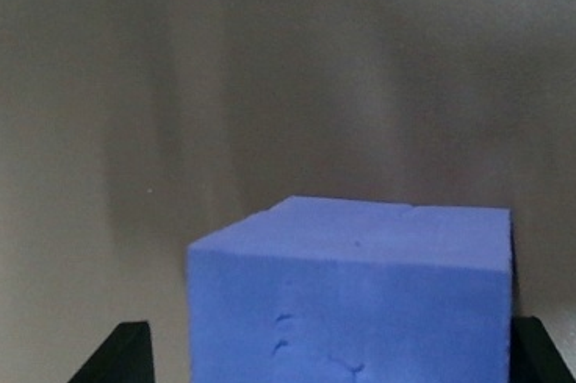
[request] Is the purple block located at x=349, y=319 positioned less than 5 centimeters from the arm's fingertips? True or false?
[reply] false
